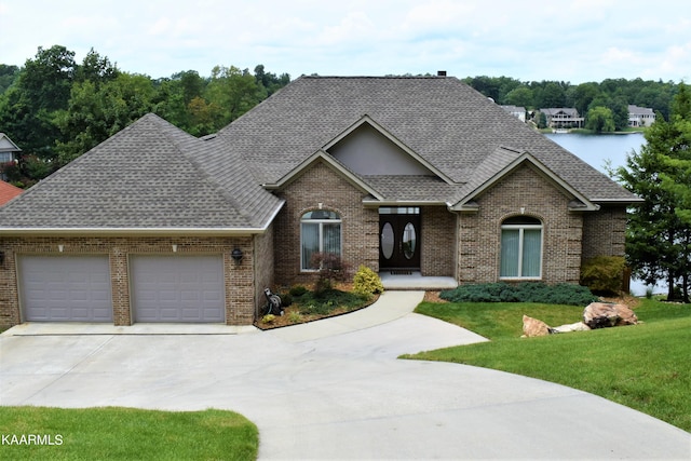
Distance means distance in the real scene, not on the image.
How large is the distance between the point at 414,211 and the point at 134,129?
31.7 feet

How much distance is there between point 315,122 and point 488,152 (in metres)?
6.69

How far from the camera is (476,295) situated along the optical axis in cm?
1962

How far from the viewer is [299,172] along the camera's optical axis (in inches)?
822

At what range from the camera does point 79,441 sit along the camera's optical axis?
27.2ft

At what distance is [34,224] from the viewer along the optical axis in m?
16.5

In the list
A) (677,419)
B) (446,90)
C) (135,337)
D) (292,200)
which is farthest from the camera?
(446,90)

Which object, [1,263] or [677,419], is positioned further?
[1,263]

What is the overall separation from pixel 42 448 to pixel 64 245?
9714mm

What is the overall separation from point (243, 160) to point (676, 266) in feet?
57.7

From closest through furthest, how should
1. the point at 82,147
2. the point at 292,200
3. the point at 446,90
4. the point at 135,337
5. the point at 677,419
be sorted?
the point at 677,419 → the point at 135,337 → the point at 292,200 → the point at 446,90 → the point at 82,147

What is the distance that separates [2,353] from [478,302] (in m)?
12.8

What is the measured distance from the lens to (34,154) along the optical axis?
6359 cm

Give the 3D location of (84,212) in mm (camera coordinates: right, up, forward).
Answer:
(-6824, 480, 16875)

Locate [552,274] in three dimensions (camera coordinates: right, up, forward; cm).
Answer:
(666, -143, 2078)

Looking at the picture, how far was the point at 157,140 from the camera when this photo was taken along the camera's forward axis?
63.3 ft

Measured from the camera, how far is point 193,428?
905 centimetres

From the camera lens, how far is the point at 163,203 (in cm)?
1709

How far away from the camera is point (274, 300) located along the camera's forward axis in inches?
699

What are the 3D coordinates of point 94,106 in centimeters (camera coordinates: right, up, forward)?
(-1663, 823, 4272)

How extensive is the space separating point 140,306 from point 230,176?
193 inches

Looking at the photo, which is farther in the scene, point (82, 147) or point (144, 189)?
point (82, 147)

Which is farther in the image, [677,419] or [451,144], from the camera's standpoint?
[451,144]
